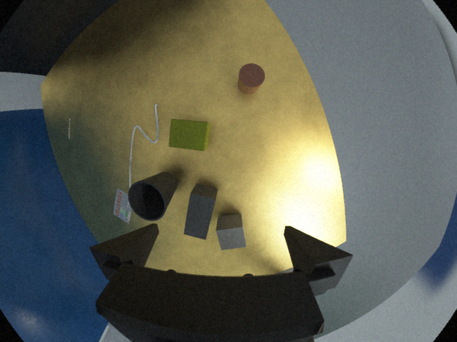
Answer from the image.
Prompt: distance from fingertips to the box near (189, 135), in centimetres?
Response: 19.0 cm

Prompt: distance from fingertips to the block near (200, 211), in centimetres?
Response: 17.4 cm

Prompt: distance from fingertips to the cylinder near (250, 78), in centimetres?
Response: 21.6 cm

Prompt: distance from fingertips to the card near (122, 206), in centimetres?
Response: 34.8 cm

